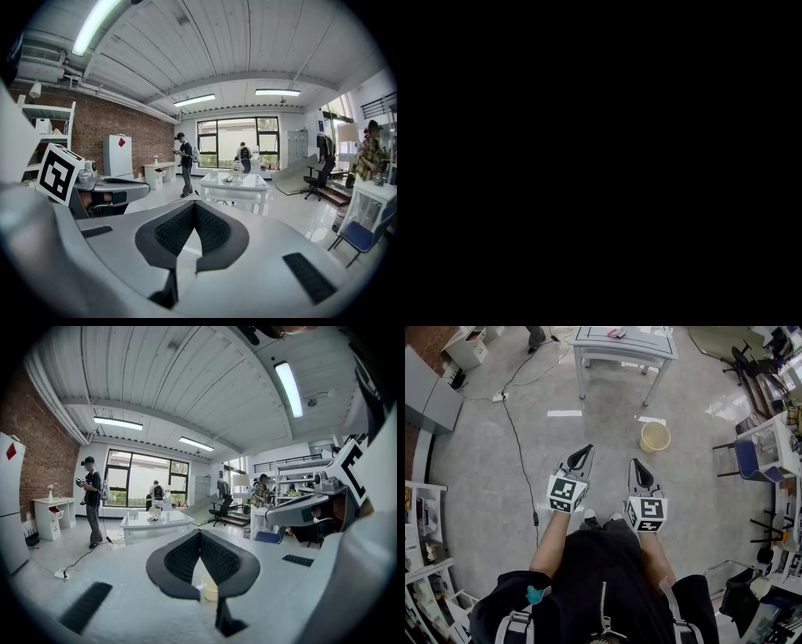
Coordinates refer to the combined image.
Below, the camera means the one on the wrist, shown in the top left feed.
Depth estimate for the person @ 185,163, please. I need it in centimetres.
It's roughly 215 centimetres from the lens.

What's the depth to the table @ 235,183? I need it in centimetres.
Looks like 100 centimetres.

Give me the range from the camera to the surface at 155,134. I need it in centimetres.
The camera is 337 centimetres from the surface at 155,134.

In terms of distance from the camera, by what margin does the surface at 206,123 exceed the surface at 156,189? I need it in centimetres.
By about 154 centimetres.

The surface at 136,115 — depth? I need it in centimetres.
255 centimetres, roughly.

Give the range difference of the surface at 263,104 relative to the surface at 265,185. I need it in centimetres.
Roughly 200 centimetres.

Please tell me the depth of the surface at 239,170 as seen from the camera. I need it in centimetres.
130 centimetres or so.

